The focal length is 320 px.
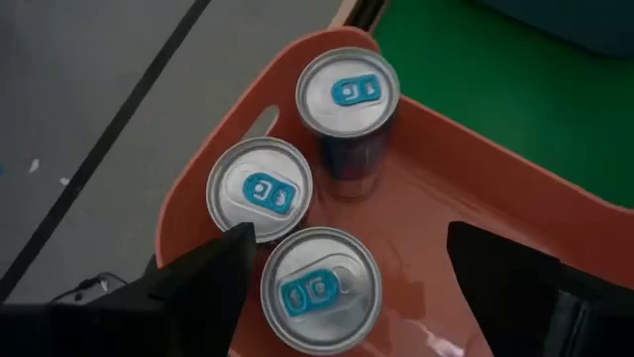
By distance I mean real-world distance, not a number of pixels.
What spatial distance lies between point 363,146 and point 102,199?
28.3 cm

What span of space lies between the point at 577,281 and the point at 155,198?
325 millimetres

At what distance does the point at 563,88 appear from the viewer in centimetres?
28.8

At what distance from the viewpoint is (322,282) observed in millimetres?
136

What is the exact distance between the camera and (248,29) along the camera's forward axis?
35.6 centimetres

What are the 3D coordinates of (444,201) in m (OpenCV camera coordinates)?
(0.105, 0.017, 0.268)

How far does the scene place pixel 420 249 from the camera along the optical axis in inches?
10.27

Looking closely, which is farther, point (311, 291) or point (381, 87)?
point (381, 87)

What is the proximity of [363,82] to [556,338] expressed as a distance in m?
0.129

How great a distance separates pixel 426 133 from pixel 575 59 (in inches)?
7.32

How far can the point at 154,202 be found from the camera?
1.015ft

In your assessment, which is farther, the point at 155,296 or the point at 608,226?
the point at 608,226

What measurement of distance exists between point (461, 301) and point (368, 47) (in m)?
0.199

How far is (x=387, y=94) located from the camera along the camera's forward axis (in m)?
0.159

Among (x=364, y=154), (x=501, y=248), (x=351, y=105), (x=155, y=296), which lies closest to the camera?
(x=155, y=296)

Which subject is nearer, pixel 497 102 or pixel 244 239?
pixel 244 239

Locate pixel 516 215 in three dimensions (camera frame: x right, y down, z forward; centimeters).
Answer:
(15.7, 2.7, 25.3)

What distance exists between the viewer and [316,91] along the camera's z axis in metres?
0.163

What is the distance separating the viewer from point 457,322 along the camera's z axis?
24.3cm

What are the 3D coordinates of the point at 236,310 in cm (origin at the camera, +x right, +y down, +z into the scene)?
(-2.3, 3.6, 8.9)

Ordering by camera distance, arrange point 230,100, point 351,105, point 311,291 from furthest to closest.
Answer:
point 230,100 → point 351,105 → point 311,291

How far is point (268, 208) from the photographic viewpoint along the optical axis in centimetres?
14.9

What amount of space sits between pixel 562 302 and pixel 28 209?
43.4 centimetres
